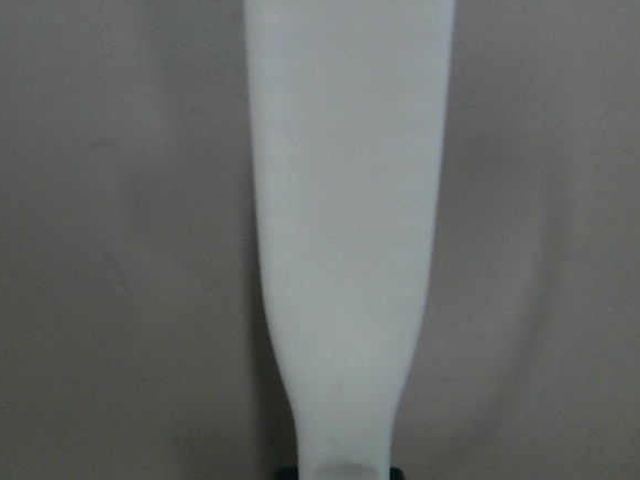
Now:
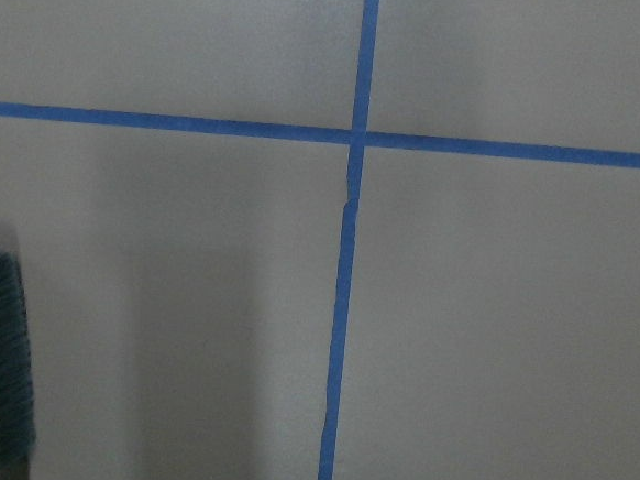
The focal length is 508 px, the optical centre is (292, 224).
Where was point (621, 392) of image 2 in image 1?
out of view
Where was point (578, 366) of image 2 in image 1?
out of view
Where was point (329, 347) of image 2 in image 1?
out of view
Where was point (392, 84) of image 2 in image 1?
out of view
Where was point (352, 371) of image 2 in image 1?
out of view
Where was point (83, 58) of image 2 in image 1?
out of view
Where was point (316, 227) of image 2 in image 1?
out of view
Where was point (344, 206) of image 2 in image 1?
out of view
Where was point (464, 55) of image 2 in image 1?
out of view
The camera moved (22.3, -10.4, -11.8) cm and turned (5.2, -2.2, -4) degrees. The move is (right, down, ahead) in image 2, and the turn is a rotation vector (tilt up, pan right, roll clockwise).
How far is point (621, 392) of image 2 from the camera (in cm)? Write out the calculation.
In image 1: out of view, so can't triangulate
Estimated depth ≈ 34.5 cm
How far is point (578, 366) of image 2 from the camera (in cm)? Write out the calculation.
In image 1: out of view, so can't triangulate
Estimated depth ≈ 34.6 cm
